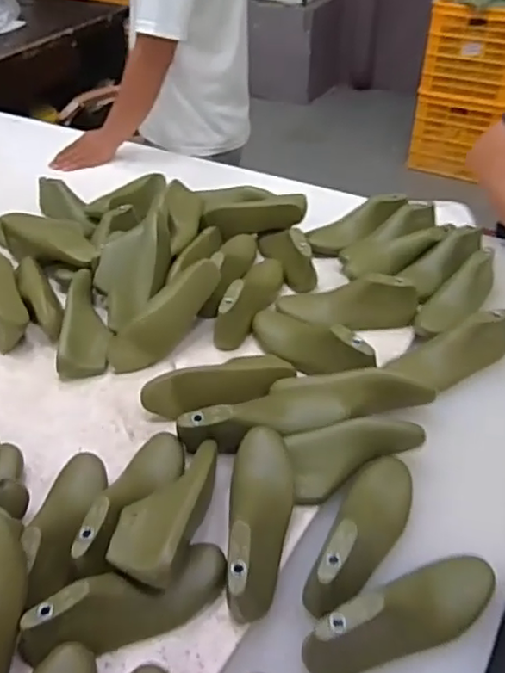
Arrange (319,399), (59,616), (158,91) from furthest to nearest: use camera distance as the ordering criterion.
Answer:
1. (158,91)
2. (319,399)
3. (59,616)

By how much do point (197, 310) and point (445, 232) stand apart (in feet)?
1.484

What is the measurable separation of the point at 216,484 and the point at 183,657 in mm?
223

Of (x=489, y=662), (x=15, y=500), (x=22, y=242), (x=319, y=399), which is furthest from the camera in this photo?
(x=22, y=242)

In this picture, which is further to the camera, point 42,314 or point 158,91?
point 158,91

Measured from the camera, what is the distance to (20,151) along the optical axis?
1.641 metres

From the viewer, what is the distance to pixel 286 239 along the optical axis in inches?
45.18

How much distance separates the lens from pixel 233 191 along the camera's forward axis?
1272mm

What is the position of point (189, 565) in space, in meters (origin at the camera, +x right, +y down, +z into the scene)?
(-0.072, 0.260, 0.679)

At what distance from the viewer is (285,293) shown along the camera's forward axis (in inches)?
44.42

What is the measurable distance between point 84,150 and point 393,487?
45.69 inches

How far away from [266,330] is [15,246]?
1.839 ft

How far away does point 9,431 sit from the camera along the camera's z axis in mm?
880

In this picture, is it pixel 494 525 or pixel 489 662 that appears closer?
pixel 489 662

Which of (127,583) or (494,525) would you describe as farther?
(494,525)

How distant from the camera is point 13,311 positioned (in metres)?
0.995

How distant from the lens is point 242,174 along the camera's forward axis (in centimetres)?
145.8

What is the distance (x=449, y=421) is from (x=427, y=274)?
27.7cm

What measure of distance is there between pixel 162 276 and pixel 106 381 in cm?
20.7

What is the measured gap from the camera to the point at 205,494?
29.36 inches

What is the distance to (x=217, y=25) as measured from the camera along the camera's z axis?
1.449m

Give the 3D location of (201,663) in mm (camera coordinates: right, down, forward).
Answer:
(-54, 344, 625)

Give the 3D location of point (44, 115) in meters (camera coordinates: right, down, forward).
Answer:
(-0.832, -0.875, 2.461)
